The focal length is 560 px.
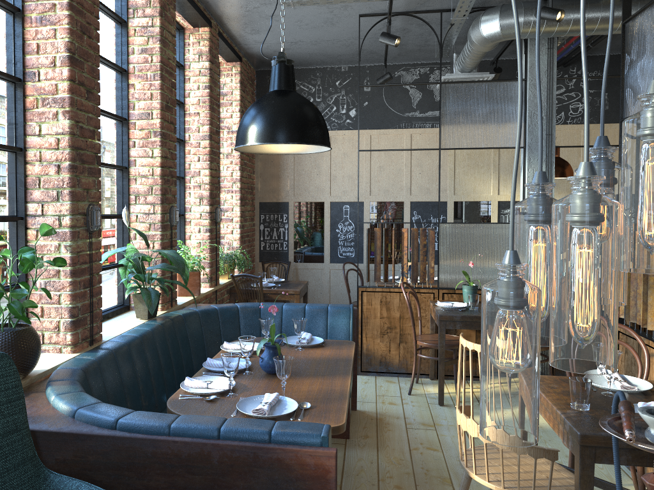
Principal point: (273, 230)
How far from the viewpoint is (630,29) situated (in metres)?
3.37

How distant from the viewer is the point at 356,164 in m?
6.92

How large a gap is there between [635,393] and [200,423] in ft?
6.34

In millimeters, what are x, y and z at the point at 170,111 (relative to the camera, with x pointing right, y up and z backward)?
(-758, 873, -4118)

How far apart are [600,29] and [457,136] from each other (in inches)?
52.1

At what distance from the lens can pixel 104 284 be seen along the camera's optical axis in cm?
375

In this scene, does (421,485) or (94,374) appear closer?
(94,374)

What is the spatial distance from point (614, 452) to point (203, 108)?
4562mm

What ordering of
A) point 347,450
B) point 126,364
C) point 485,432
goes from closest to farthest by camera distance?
point 485,432, point 126,364, point 347,450

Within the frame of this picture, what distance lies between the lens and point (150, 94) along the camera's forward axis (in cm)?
396

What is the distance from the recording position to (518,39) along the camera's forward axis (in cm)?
77

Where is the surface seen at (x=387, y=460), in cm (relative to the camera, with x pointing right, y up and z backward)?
(71, -141, -345)

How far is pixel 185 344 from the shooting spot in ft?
12.5

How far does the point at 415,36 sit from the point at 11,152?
14.4ft

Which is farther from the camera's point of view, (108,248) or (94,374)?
(108,248)

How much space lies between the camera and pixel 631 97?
3357mm

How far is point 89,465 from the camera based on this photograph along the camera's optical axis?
1.88 metres

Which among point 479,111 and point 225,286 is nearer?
point 479,111

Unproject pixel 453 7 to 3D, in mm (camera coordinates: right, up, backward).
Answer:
(1580, 1965, -4950)

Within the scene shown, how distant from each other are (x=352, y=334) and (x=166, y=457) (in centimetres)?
246

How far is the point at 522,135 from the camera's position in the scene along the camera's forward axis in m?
4.95

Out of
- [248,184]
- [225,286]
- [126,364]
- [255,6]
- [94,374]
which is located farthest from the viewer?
[248,184]

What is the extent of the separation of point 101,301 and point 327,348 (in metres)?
1.42
